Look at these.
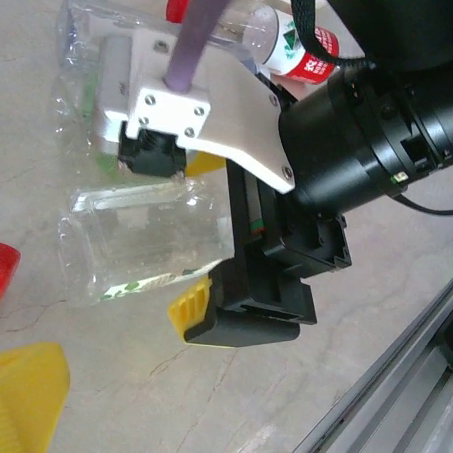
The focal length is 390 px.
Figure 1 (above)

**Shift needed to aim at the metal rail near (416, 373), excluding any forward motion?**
The offset is 14.5 cm right and 21.9 cm down.

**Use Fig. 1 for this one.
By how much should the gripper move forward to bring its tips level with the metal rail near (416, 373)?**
Looks like 19.2 cm.

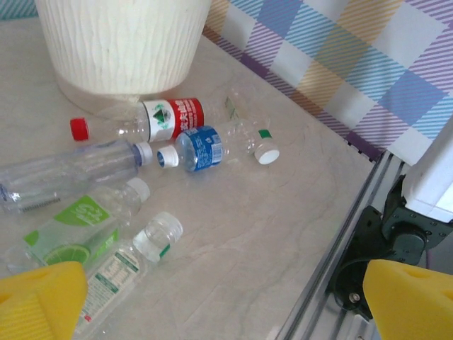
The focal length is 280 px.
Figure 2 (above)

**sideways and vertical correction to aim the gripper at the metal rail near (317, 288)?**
Correction is 13.3 cm right and 24.6 cm down.

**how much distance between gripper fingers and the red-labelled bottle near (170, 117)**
It measures 35.6 cm.

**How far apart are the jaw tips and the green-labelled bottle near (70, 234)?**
Distance is 24.1 cm.

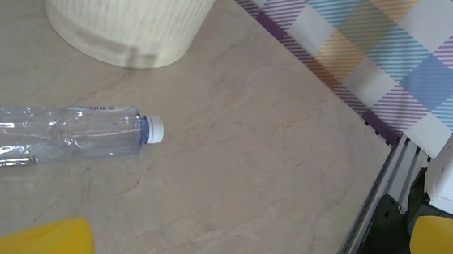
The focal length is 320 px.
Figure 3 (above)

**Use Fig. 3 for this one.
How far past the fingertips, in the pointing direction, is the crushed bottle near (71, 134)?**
I'd say 20.6 cm.

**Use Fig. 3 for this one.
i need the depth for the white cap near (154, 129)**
Roughly 36.7 cm.

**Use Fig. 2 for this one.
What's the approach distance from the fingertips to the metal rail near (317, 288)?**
Around 20.8 cm to go.

